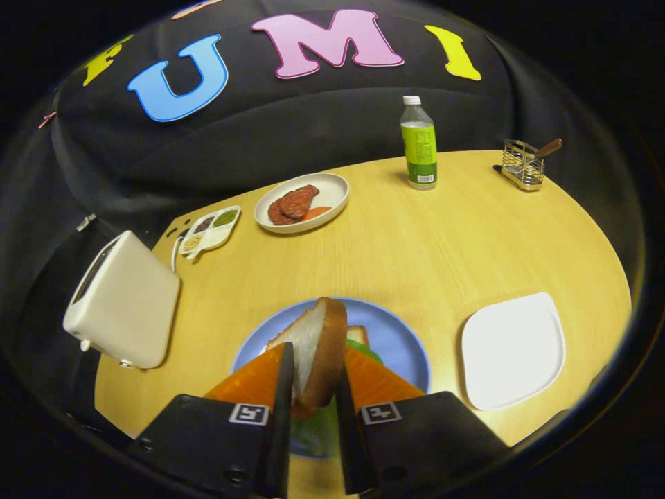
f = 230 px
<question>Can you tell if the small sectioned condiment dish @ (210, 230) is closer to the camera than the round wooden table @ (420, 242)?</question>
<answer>no</answer>
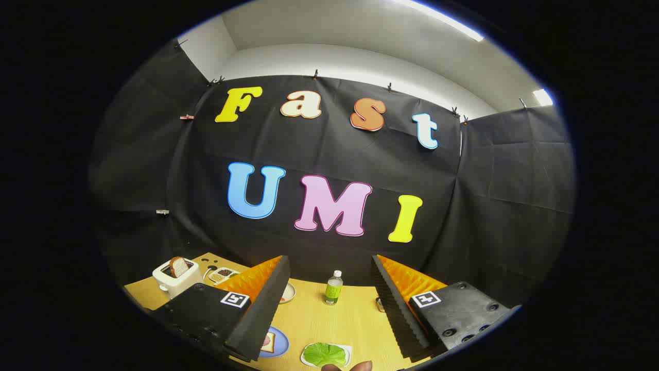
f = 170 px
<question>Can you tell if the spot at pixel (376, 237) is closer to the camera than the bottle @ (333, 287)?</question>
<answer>no</answer>
